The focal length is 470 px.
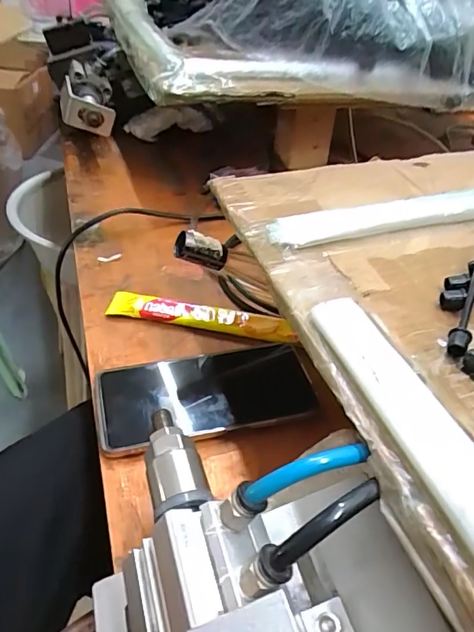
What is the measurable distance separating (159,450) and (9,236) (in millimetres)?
1461

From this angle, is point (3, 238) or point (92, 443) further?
point (3, 238)

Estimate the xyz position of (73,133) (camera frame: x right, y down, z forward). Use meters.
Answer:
(-0.237, -0.266, 0.706)

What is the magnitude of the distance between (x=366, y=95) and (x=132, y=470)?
1.703ft

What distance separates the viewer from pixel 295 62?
560 mm

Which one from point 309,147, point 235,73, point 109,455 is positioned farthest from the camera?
point 309,147

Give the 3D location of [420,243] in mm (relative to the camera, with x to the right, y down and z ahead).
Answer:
(120, -47, 307)

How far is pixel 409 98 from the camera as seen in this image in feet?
1.98

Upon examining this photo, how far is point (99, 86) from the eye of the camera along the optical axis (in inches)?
26.92

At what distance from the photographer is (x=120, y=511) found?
297mm

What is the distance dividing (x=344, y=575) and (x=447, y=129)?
0.94 metres

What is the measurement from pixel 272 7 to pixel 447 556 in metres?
0.54

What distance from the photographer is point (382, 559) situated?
223mm

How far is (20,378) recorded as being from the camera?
4.085 ft

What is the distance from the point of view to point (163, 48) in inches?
22.78

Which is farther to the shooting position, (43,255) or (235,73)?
(43,255)

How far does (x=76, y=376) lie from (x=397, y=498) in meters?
0.98

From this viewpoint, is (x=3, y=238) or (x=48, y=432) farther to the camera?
(x=3, y=238)

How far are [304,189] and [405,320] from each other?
15.8 centimetres

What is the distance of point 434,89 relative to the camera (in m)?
0.60

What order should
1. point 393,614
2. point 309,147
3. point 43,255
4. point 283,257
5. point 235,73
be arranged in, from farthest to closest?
point 43,255, point 309,147, point 235,73, point 283,257, point 393,614

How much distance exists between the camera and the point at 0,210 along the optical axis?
4.639ft

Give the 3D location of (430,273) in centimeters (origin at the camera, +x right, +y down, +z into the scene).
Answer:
(11.6, -2.5, 28.0)
